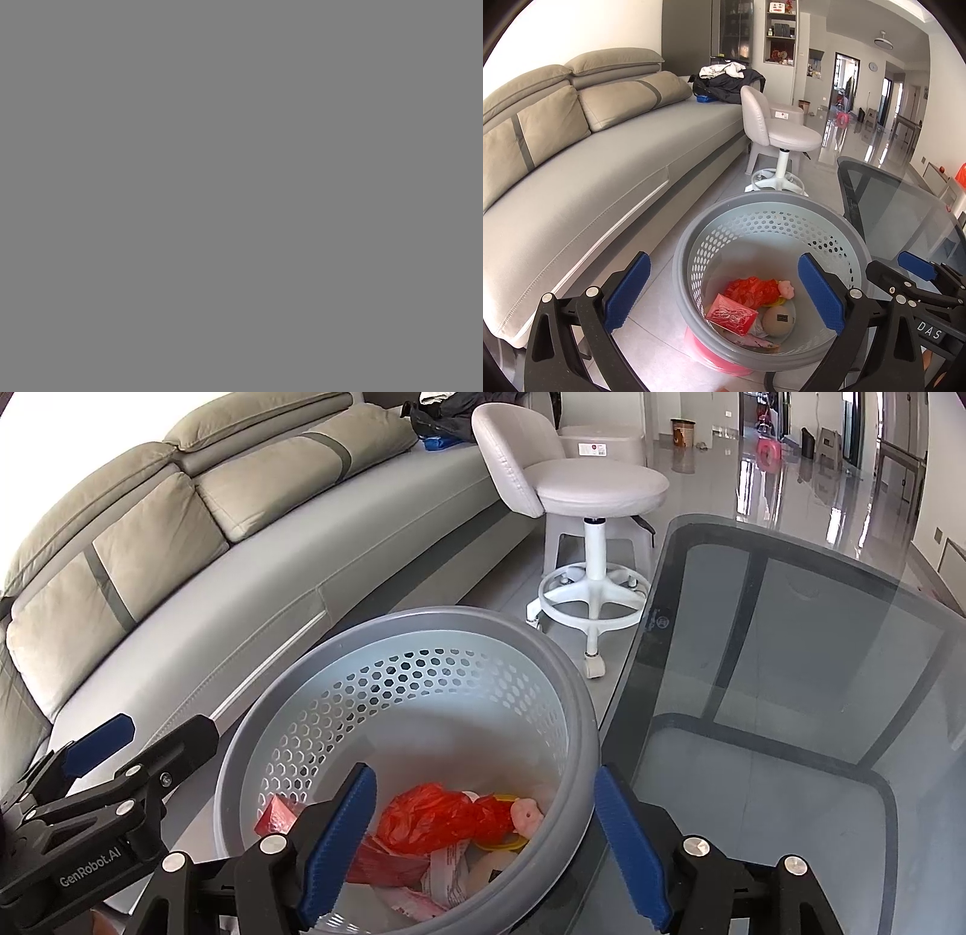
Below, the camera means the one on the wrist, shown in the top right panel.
Find which of the surface at x=645, y=195 and the trash at pixel x=751, y=302 lies farther from the camera. Reply in plain English.
Answer:
The surface at x=645, y=195, by depth.
In the actual world, the sofa at pixel x=610, y=169 is how far from the bin at pixel x=694, y=241? Reply in plain English.
Answer:
Around 25.7 centimetres.
The bin at pixel x=694, y=241 vs the sofa at pixel x=610, y=169, which is nearer the lens? Reply in plain English.
Answer:
Looks like the bin.
I want to know how far the surface at x=778, y=184 is from the camera. Reply in plain English.
Answer:
About 91.2 centimetres.
the depth at the surface at x=816, y=93? Reply in plain English.
Answer:
Depth: 315.9 centimetres.
Depth estimate for the surface at x=708, y=195, please. Reply in plain English.
Answer:
Maybe 101.8 centimetres.
Where along the depth axis is the surface at x=828, y=279, counting from the camera? Reply in plain English.
Answer:
7.4 centimetres, roughly.
Let me know whether the surface at x=681, y=278 is farther from the camera than 40 centimetres.
Answer:
no
